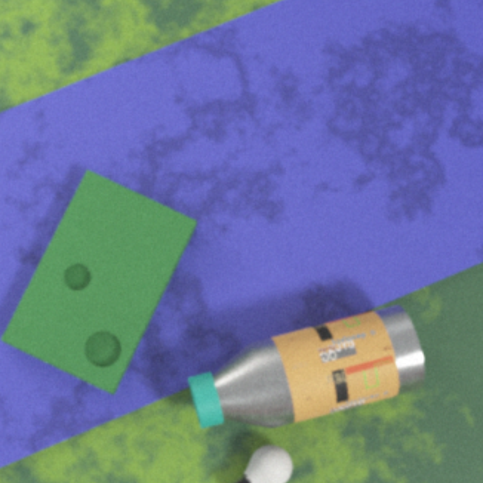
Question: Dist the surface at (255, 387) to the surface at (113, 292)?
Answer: Roughly 105 millimetres.

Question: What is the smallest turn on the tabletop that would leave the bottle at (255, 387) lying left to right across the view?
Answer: Roughly 15°.

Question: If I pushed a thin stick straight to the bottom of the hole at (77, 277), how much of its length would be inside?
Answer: Roughly 5 millimetres.

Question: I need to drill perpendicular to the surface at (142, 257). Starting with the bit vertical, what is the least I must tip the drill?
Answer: Roughly 0°.

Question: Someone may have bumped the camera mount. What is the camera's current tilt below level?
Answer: Roughly 76°.

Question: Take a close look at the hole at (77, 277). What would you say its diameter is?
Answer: Roughly 16 millimetres.

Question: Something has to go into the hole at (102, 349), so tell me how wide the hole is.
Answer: Roughly 21 millimetres.

